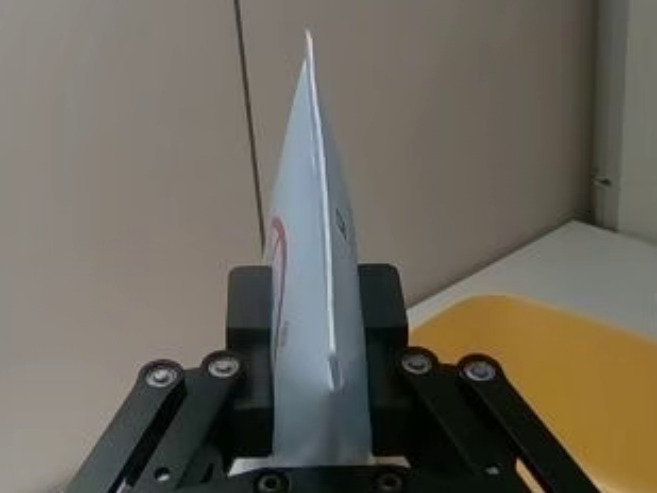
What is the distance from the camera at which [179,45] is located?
1.707ft

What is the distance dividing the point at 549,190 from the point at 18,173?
21.94 inches

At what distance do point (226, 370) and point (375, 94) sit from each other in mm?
509

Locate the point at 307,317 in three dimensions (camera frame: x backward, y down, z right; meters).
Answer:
(-0.156, 0.013, -0.004)

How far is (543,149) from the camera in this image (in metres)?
0.825

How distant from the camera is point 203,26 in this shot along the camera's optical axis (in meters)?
0.527

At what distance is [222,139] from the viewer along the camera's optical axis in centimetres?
56.0

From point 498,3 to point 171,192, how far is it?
1.128 ft

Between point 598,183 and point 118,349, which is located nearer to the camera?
point 118,349

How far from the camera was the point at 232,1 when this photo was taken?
1.756 ft

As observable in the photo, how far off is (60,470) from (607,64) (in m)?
0.624

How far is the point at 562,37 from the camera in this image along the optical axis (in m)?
0.790

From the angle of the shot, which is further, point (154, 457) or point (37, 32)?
point (37, 32)

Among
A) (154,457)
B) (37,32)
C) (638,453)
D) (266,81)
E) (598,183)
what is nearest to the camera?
(154,457)

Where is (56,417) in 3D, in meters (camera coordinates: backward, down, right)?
(-0.551, 0.113, -0.180)

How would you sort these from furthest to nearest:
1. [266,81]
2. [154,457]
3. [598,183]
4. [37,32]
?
[598,183]
[266,81]
[37,32]
[154,457]

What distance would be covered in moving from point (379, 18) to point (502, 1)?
0.476 feet

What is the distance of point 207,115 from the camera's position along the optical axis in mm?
547

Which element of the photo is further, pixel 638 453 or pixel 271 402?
pixel 638 453

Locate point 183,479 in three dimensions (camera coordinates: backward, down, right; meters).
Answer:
(-0.135, 0.037, -0.023)

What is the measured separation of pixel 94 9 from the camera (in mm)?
473

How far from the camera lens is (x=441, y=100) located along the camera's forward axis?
0.696 meters
